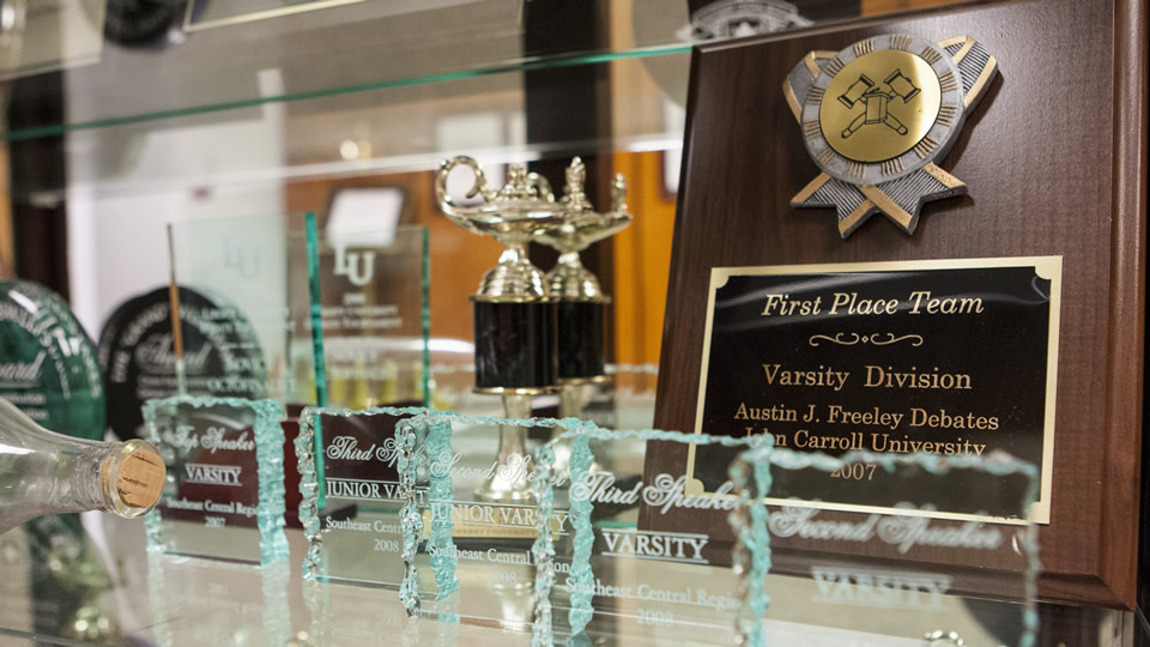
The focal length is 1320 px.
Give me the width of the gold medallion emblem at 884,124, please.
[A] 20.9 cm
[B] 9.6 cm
B
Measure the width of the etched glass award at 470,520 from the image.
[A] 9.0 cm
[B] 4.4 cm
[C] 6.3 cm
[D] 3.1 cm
A
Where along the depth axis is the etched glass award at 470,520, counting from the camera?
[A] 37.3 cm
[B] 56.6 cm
B
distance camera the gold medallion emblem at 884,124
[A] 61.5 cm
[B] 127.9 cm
A
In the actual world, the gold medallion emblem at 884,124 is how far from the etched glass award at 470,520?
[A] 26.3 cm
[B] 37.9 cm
A
